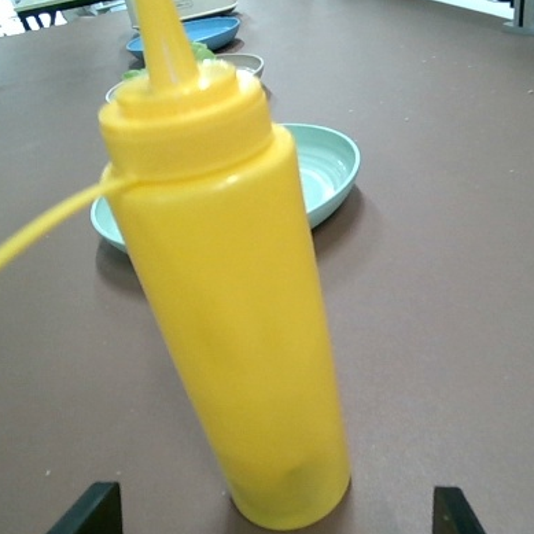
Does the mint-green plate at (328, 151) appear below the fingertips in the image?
No.
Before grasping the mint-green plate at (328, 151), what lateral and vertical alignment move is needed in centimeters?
It needs 2.2 centimeters to the right and 15.0 centimeters up.
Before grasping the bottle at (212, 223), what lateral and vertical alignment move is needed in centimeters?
It needs 1.2 centimeters to the left and 8.2 centimeters up.
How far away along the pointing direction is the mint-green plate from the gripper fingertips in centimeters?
Still 27.8 centimeters.
